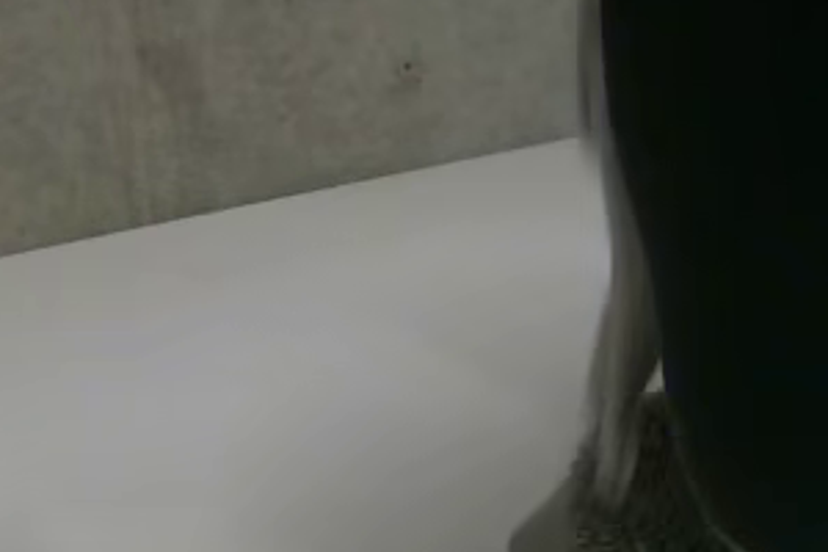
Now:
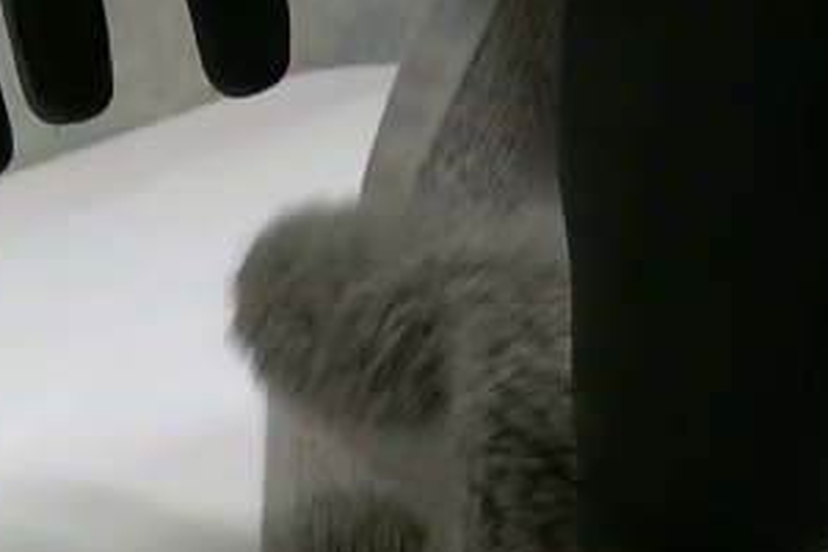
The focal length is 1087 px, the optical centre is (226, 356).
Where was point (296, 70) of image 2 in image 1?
out of view
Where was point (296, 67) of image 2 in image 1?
out of view
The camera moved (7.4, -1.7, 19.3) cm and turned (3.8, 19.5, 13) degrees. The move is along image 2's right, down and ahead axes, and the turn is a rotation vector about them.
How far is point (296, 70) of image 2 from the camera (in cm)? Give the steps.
Match in image 1: out of view, so can't triangulate
Depth by eye ≈ 89.6 cm
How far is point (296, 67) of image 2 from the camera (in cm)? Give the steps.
Match in image 1: out of view, so can't triangulate
Depth by eye ≈ 89.4 cm
